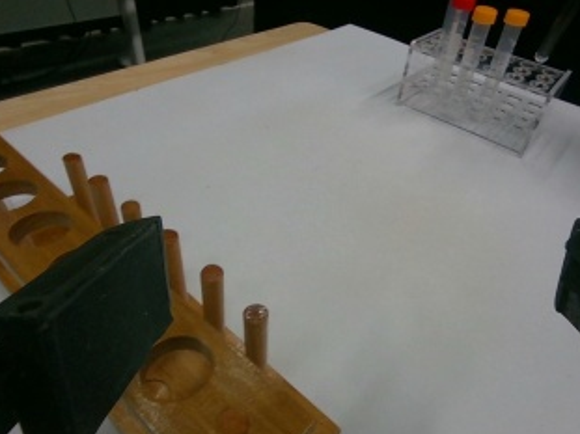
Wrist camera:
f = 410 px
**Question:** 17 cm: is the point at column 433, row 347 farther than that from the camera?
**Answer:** Yes

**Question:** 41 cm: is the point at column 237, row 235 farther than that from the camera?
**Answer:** No

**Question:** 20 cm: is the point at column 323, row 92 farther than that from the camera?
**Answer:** Yes

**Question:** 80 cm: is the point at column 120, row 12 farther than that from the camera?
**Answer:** Yes

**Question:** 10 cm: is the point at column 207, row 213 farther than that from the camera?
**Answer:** Yes

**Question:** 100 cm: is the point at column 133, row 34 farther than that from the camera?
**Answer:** Yes

